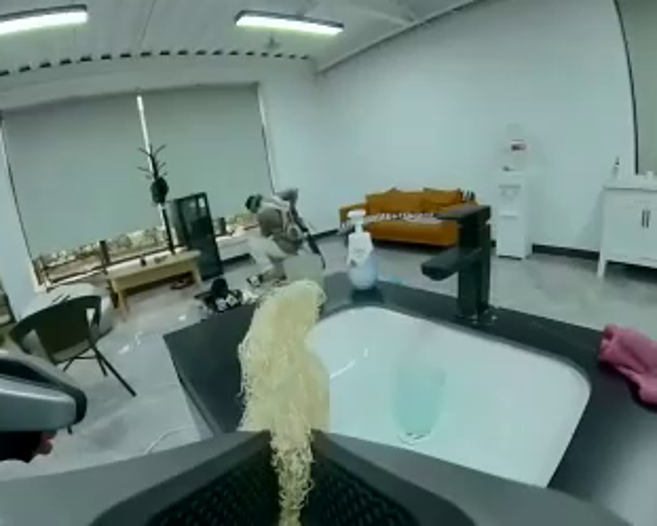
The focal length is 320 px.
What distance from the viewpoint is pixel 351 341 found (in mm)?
545

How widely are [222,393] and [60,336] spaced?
144.7 centimetres

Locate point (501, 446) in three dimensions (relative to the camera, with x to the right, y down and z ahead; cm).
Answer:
(17.8, 18.2, 27.6)

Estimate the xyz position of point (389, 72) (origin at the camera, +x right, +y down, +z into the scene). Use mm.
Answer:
(825, -2464, 3827)

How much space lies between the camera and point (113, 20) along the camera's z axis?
2.228 meters

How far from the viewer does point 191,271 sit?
3.291 metres

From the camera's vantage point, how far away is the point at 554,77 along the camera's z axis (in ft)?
8.176

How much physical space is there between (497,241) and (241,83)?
3973 millimetres

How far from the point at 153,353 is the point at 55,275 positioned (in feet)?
7.253

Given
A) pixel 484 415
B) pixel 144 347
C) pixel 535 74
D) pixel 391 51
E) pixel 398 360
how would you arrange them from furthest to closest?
pixel 391 51, pixel 535 74, pixel 144 347, pixel 398 360, pixel 484 415

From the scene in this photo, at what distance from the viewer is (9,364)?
0.582 ft

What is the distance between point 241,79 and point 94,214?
2.714 metres

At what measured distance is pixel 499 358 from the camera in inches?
16.61

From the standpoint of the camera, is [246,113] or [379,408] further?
[246,113]

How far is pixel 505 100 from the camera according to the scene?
291.9 centimetres

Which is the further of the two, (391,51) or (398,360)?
(391,51)

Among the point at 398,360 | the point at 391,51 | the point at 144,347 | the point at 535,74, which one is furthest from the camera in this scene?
the point at 391,51

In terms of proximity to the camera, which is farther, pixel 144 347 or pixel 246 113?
pixel 246 113

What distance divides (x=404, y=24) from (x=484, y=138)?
1634 millimetres

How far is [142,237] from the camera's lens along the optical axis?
3663mm

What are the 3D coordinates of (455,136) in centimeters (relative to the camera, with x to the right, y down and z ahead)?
(146.3, -145.1, 346.3)

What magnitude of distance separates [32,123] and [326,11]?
3674 mm

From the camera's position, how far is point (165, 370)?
1.825 metres
